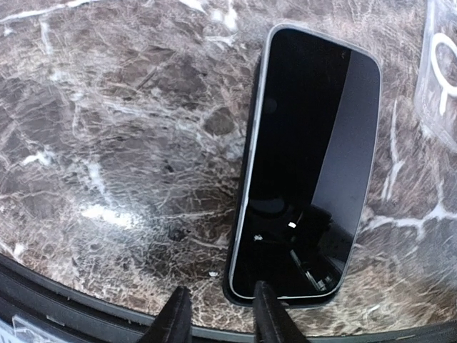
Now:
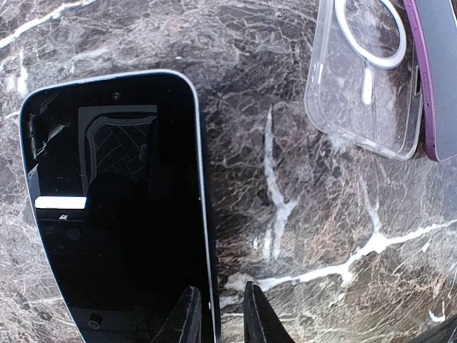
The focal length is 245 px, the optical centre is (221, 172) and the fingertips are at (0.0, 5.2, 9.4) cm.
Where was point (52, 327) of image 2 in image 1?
[177, 249]
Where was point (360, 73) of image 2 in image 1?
[439, 93]
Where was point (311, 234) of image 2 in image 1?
[408, 187]
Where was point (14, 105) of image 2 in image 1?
[220, 33]
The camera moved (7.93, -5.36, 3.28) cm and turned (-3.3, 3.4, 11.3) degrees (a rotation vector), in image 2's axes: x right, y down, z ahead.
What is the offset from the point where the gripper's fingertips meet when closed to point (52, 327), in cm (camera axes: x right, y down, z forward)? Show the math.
Match in image 1: (177, 249)
Lens distortion: too large to triangulate
Depth ≈ 10.4 cm
Right of the camera ≈ -10.4 cm
Down from the camera ≈ 9.5 cm
From the fingertips = (right, down, depth) - fingertips = (-10.4, 9.5, 10.4) - (0.0, 5.2, 9.4) = (-10.4, 4.3, 1.0) cm
If I closed now, would that point be between the fingertips? no
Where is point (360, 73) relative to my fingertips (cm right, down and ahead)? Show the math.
Match in image 1: (439, 93)
Lens distortion: too large to triangulate
Depth ≈ 10.8 cm
Right of the camera ≈ 7.3 cm
Down from the camera ≈ -5.2 cm
From the fingertips = (right, down, depth) - fingertips = (7.3, -5.2, 10.8) - (0.0, 5.2, 9.4) = (7.3, -10.4, 1.4) cm
If I closed now, would that point be between the fingertips? no
